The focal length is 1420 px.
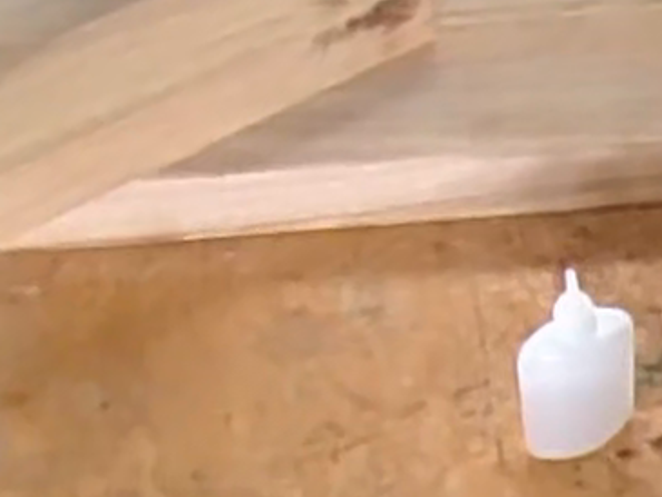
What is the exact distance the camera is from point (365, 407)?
2.046ft

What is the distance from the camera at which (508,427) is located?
1.987ft

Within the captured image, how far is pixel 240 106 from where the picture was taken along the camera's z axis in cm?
65.0

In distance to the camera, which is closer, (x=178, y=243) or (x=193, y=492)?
(x=193, y=492)

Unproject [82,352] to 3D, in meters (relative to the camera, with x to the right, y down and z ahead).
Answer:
(-0.113, 0.048, 0.660)

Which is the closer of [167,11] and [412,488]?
[412,488]

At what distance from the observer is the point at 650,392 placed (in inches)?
23.87

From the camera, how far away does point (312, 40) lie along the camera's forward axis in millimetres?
646

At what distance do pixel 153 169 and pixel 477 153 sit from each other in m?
0.15

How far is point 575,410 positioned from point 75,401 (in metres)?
0.23

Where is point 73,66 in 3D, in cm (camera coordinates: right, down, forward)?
(-11.5, -8.1, 65.1)

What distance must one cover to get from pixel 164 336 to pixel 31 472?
85 millimetres

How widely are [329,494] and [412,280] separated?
0.373 ft

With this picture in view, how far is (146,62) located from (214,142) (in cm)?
4.6

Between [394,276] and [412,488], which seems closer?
[412,488]

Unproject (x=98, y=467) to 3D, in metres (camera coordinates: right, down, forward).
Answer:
(-0.101, 0.095, 0.625)

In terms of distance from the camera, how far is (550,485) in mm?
588

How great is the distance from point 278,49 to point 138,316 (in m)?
0.14

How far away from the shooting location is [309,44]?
64.6cm

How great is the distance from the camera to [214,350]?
0.65 meters

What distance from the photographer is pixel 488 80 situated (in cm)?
66.9
